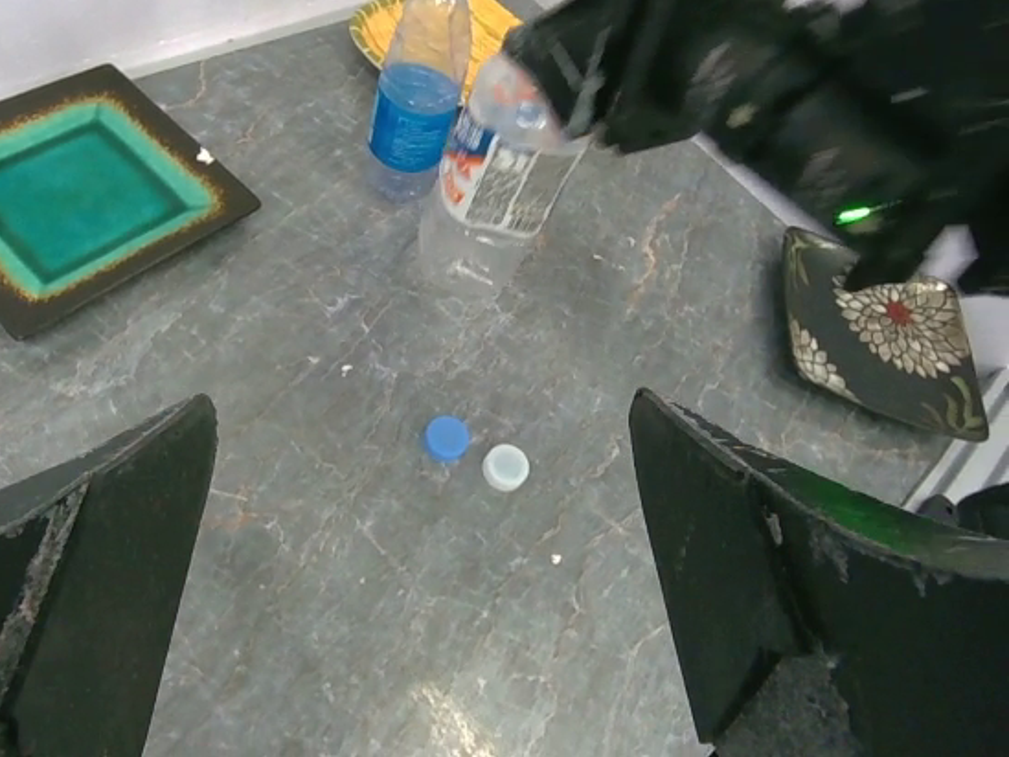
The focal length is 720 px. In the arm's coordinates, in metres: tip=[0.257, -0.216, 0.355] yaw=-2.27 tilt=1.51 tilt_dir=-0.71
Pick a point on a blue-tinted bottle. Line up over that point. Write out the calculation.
Blue-tinted bottle: at (427, 61)
Going straight down, the gripper lands at: (303, 687)
Offset right in the image ≈ 0.036 m
Offset up in the image ≈ 0.388 m
Image right, in the arm's axes = (cos(yaw), sin(yaw)) = (cos(-2.27), sin(-2.27)) = (-0.644, -0.765)
Image up, in the arm's axes = (-sin(yaw), cos(yaw)) = (0.765, -0.644)
Move = offset right × image right + offset up × image up = 0.036 × (-0.644, -0.765) + 0.388 × (0.765, -0.644) = (0.274, -0.277) m
New position = tip + move = (0.257, -0.216) + (0.274, -0.277) = (0.531, -0.493) m
Length of the move = √(0.274² + (-0.277)²) = 0.390 m
Lined up already (within 0.02 m)? 0.390 ≥ 0.02, so no
